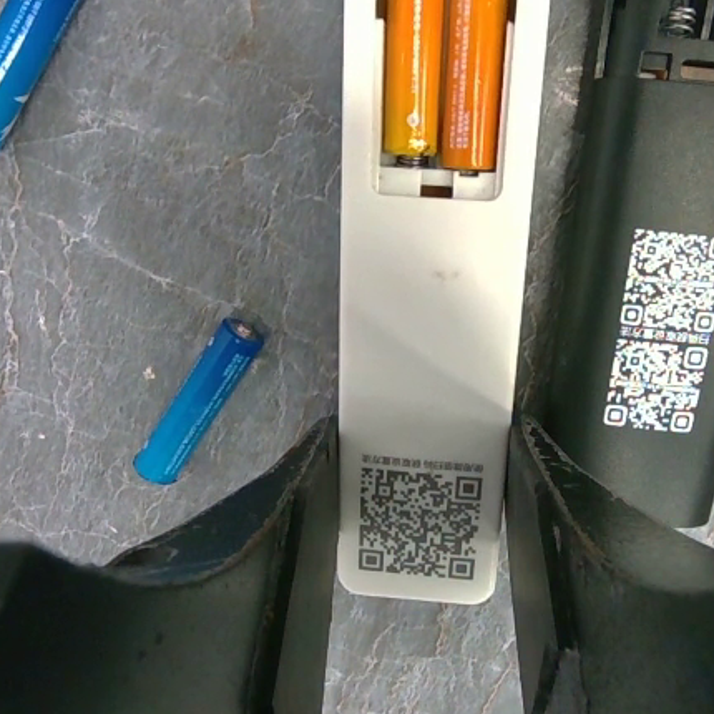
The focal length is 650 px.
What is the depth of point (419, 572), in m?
0.14
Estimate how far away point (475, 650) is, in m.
0.17
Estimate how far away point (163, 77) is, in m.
0.14
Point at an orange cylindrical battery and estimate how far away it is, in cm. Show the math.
Location: (474, 47)
Edges: (445, 56), (503, 60)
Apparent size = sqrt((503 - 445)^2 + (60 - 56)^2) = 58 px
Physical size ≈ 1.0 cm
Depth = focal length * physical size / apparent size = 650 * 1.0 / 58 = 11.2 cm
